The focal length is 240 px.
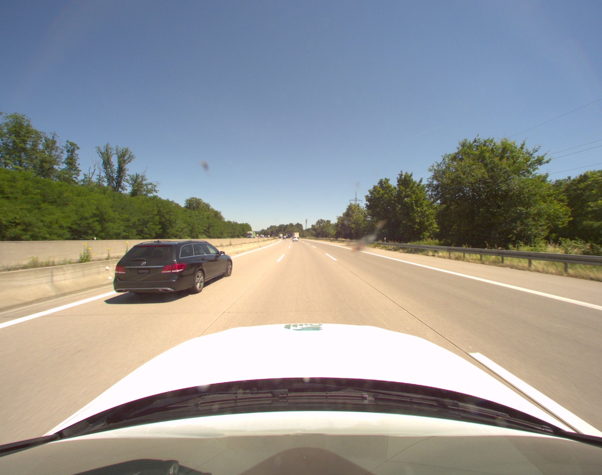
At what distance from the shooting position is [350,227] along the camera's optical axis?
60831mm

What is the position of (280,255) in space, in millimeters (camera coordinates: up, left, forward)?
(-1490, 1724, 19810)

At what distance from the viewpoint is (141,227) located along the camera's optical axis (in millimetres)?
44324

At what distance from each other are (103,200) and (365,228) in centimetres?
4463

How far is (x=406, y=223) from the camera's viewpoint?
31787mm

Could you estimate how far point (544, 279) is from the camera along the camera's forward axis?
7.68 metres

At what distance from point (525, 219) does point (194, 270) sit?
21566 millimetres

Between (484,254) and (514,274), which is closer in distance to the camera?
(514,274)

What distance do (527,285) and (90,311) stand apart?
1025 centimetres

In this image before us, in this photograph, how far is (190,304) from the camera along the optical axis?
5478 millimetres

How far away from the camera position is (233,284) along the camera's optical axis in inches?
307

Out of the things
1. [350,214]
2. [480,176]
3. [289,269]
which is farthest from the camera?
[350,214]

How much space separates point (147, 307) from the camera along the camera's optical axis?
446 cm

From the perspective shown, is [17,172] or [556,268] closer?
[556,268]

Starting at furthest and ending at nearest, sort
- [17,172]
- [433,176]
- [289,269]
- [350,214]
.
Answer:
[350,214] → [17,172] → [433,176] → [289,269]

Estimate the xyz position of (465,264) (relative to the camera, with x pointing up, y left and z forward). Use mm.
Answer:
(-1325, -8180, 11770)

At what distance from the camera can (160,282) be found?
5.03 metres

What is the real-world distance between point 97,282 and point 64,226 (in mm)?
36645

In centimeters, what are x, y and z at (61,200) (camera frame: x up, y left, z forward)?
(498, 3296, 3225)

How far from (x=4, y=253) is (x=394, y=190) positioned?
114ft

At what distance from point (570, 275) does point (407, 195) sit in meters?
25.8

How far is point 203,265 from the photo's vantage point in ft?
22.9

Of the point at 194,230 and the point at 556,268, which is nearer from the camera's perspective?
the point at 556,268
